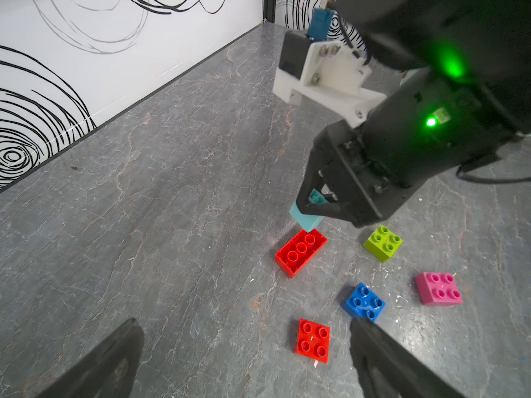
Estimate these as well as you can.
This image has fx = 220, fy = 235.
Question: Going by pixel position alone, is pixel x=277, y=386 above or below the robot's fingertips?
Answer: Below

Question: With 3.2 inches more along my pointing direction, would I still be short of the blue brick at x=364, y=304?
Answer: Yes

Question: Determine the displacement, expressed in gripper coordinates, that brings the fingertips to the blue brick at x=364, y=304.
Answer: Right 5.2 inches / down 4.8 inches / forward 4.4 inches

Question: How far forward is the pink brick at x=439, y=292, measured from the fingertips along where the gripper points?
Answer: 4.7 inches

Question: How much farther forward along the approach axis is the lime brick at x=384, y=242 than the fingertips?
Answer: 6.7 inches

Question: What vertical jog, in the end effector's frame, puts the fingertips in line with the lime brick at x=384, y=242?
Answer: Down 3.4 inches

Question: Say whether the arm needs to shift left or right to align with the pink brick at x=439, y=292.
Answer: Right

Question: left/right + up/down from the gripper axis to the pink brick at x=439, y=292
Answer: Right 8.7 inches / down 4.5 inches

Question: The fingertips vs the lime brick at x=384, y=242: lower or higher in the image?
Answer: Lower

